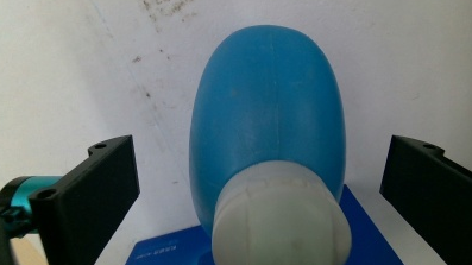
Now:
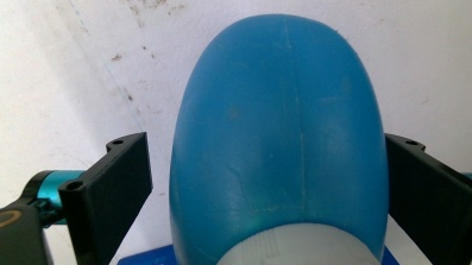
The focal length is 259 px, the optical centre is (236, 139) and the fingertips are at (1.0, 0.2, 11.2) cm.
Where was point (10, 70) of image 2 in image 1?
[45, 71]
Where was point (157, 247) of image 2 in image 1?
[170, 232]
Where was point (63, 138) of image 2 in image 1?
[90, 131]
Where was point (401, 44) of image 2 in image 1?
[391, 45]
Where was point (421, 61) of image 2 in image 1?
[410, 60]
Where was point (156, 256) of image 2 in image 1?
[169, 239]
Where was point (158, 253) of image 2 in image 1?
[171, 237]
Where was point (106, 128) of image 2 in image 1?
[126, 123]
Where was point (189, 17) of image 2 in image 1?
[201, 23]
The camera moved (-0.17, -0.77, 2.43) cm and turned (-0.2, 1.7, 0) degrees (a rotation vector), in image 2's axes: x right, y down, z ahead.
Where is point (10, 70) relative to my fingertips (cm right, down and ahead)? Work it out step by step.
Match in image 1: (45, 71)
Lens distortion: small
With the camera's turn undone = (45, 71) rotated by (0.2, -1.7, 0) degrees = (33, 68)
Shift in x = 33 - 10 = 23 px
Pixels from centre = 33 - 236 = -203 px
Depth = (focal length * move right - pixels from centre * move ahead) / shift = (259 * (-0.17) - (-203) * 2.43) / 23 = (-44.03 - (-493.29)) / 23 = 449.26 / 23 = 19.5 cm
Right of the camera ≈ -17.3 cm
Down from the camera ≈ -5.2 cm
From the fingertips = (right, down, depth) - fingertips = (-17.3, -5.2, 19.5) - (1.0, 0.2, 11.2) = (-18.3, -5.4, 8.3) cm
Between the fingers? no
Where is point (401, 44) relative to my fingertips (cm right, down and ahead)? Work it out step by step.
Match in image 1: (391, 45)
Lens distortion: small
With the camera's turn undone = (391, 45) rotated by (0.2, -1.7, 0) degrees = (381, 46)
Shift in x = 381 - 401 = -20 px
Pixels from centre = 381 - 236 = 145 px
Depth = (focal length * move right - pixels from centre * move ahead) / shift = (259 * (-0.17) - 145 * 2.43) / (-20) = (-44.03 - 352.35) / (-20) = -396.38 / (-20) = 19.8 cm
Right of the camera = (x - centre x) * depth / focal length = (401 - 236) * 19.8 / 259 = 12.6 cm
Down from the camera = (y - centre y) * depth / focal length = (44 - 139) * 19.8 / 259 = -7.3 cm
From the fingertips = (right, down, depth) - fingertips = (12.6, -7.3, 19.8) - (1.0, 0.2, 11.2) = (11.6, -7.5, 8.6) cm
Between the fingers? no
